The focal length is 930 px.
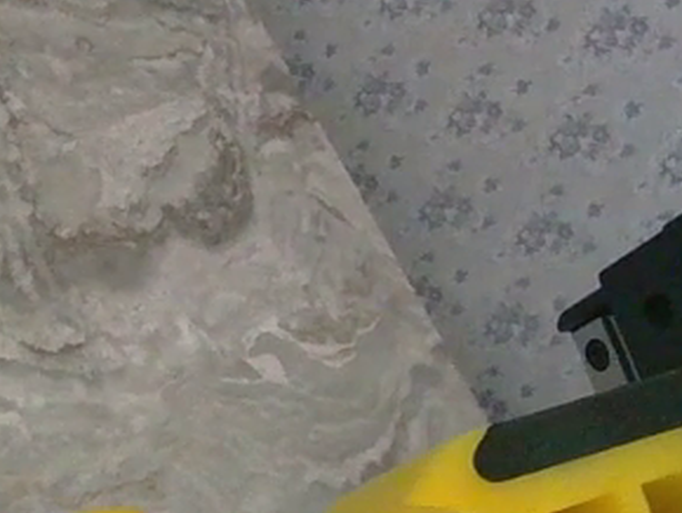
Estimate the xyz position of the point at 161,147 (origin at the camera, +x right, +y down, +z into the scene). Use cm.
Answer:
(-11.7, -7.1, 58.8)

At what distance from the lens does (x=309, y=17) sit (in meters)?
0.825

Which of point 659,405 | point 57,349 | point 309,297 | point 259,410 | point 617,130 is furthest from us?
point 617,130

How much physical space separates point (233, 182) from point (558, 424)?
0.541m

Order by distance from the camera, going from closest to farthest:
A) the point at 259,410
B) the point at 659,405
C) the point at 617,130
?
the point at 659,405 < the point at 259,410 < the point at 617,130

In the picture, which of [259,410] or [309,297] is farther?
[309,297]

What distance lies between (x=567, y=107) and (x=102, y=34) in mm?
377

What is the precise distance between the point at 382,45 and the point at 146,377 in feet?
1.388

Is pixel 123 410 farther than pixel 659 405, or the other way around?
pixel 123 410

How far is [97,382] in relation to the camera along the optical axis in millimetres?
463

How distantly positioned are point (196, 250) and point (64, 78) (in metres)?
0.132

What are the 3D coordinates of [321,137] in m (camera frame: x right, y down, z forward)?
(-0.018, -0.099, 0.767)

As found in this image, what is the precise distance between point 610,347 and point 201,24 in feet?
1.891

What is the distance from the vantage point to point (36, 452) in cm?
41.7

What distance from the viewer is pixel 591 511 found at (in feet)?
0.359

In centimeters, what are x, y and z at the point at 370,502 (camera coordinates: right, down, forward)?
(0.3, 2.9, 11.2)

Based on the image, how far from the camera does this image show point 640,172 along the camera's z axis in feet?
2.446

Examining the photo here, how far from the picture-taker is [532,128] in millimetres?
770

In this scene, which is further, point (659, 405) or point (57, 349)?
point (57, 349)

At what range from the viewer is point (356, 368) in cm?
66.1

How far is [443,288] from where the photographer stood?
2.758 ft

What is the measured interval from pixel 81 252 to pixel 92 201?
38mm

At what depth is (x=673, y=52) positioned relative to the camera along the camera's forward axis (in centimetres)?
71.1
